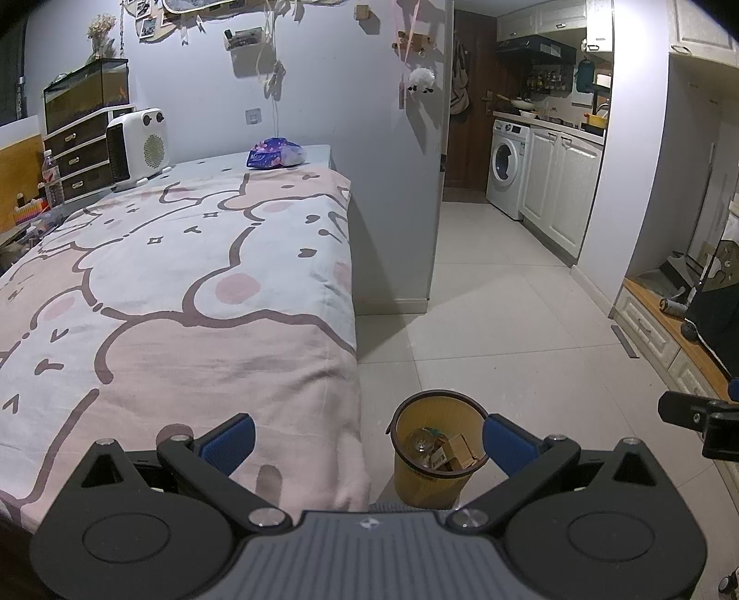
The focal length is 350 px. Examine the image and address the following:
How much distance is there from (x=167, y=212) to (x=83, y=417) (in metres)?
0.47

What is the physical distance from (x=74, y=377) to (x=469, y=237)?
2.42m

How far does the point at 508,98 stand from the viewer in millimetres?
2575

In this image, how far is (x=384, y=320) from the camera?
1.52 meters

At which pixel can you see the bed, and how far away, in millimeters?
(184,286), 302 millimeters

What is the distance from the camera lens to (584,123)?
59.44 inches

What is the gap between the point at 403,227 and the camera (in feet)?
4.31

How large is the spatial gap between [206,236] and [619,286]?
1.89 m

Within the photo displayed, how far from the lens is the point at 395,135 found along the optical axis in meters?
1.08

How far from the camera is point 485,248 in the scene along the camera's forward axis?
215.5cm

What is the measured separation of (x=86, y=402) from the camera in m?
0.18

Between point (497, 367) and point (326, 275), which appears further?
point (497, 367)

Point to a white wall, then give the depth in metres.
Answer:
(392,184), 1.198 metres

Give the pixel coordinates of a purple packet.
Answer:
(275, 154)

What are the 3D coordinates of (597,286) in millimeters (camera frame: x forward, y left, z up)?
(1669, -1326, 297)

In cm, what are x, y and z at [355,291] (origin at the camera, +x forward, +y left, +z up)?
(147.4, 5.5, 19.9)

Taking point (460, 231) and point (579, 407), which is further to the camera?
point (460, 231)

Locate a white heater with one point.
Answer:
(136,148)

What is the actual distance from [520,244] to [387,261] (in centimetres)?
135.6

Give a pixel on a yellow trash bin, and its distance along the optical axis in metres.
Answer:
[432,480], 0.726 metres

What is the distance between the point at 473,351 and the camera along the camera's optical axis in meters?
1.37

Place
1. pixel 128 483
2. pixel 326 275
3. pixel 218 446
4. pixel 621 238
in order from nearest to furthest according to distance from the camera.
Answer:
pixel 128 483
pixel 218 446
pixel 326 275
pixel 621 238
